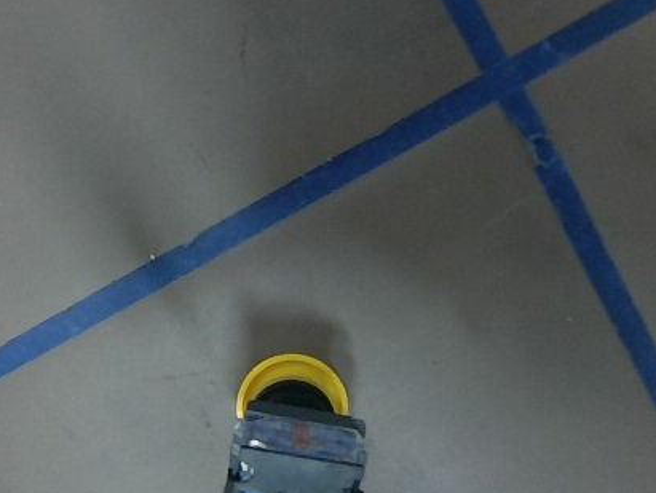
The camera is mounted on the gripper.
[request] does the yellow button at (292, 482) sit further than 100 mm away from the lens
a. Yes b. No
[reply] a
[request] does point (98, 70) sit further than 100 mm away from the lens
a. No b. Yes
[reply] b
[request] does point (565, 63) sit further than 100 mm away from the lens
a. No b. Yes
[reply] b
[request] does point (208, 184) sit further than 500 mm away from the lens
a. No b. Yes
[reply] a
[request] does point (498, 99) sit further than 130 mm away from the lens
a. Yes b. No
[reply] a
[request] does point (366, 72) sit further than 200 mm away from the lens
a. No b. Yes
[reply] b
